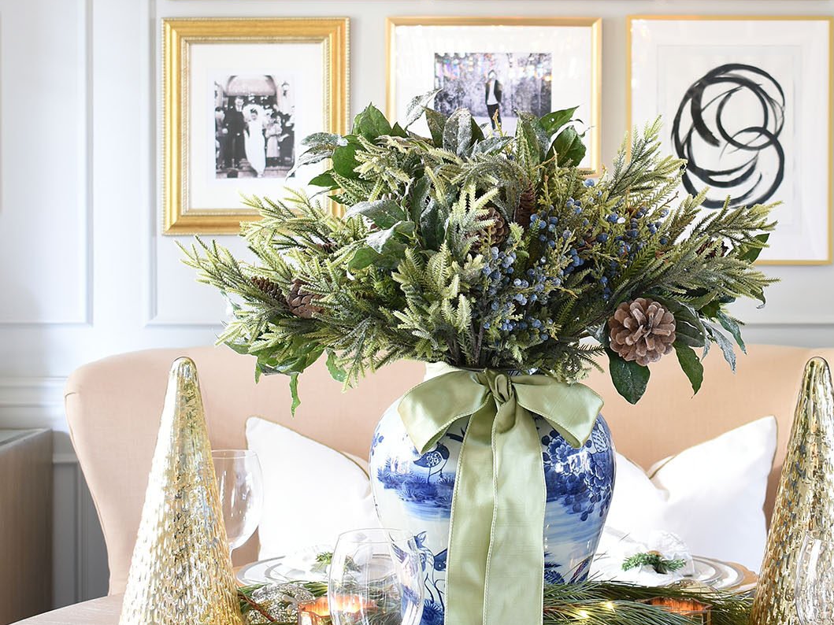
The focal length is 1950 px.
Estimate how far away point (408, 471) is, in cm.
213.2
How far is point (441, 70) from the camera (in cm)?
391.5
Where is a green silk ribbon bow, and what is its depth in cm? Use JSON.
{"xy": [496, 538], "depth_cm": 203.0}
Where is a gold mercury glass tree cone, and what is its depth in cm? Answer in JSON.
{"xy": [180, 534], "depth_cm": 222.8}
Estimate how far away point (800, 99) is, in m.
3.919
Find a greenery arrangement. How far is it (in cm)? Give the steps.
Position in the image: (488, 254)
Endpoints: (189, 254), (756, 254)
Size in the image = 756 - 189 = 567 px
True size ≈ 62.0 cm
Distance from the camera = focal length × true size / size in the image = 1950 × 62.0 / 567 = 213.2 cm
